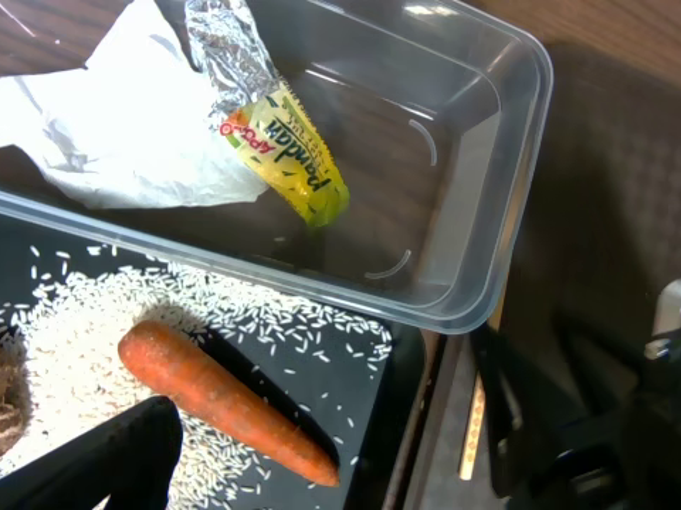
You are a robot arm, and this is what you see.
Q1. Which horizontal direction should the white napkin at (104, 121) be moved so that it is in the centre of the image, not off to one side?
A1. right

Q2. Please state whether the white napkin at (104, 121) is down or up from the orange carrot in the image frame.
A2. up

Q3. To be horizontally centred in the wrist-camera photo, does the orange carrot need to move right or left?
A3. right

